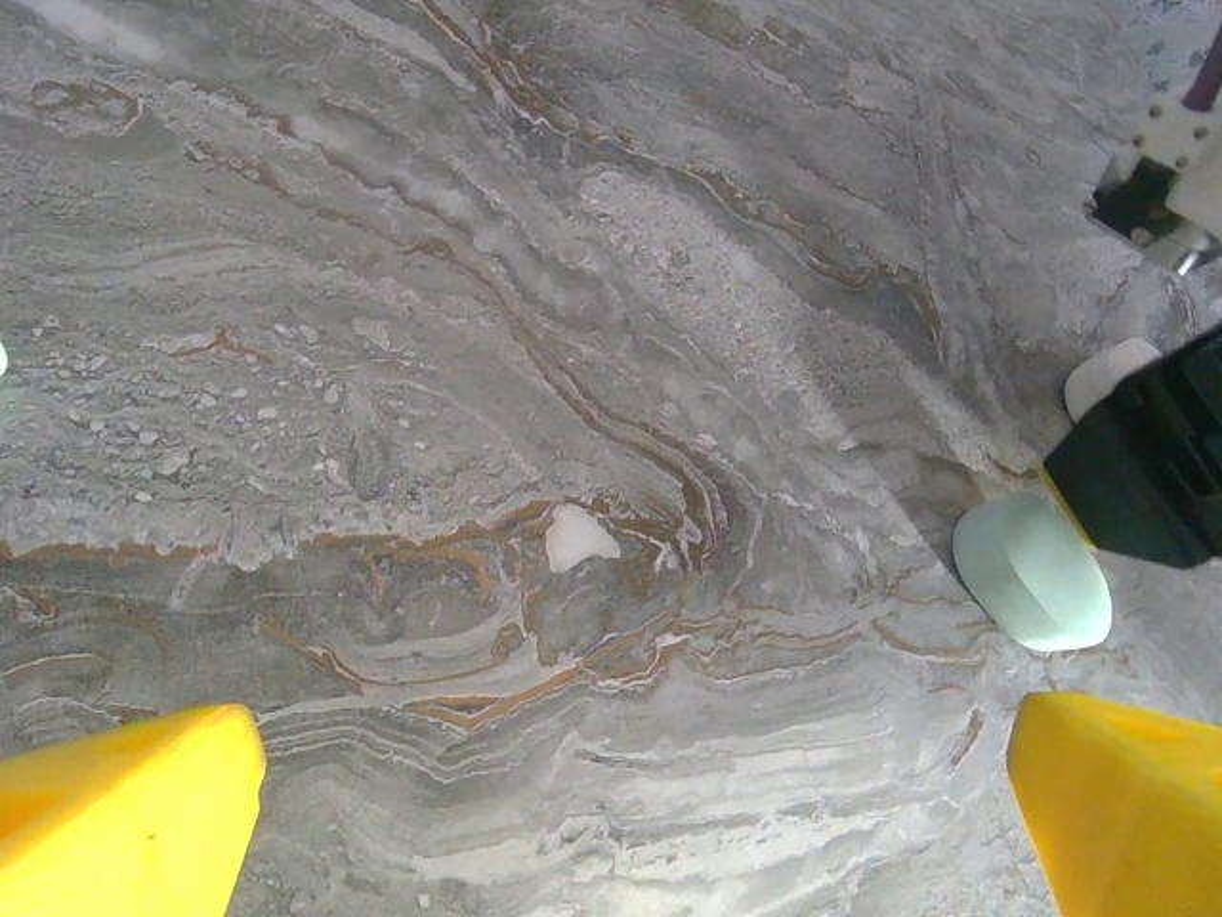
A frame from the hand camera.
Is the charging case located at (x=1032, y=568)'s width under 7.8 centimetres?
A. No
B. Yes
B.
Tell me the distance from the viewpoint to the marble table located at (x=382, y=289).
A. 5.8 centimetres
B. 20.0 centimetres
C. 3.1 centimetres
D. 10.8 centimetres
B.
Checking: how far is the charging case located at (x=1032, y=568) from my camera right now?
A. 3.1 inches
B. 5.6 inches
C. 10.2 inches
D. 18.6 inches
C.
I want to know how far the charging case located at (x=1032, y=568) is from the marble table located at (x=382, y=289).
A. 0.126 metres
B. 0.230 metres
B.
